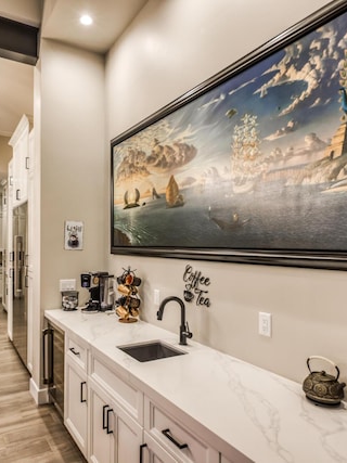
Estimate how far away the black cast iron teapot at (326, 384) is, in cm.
125.8
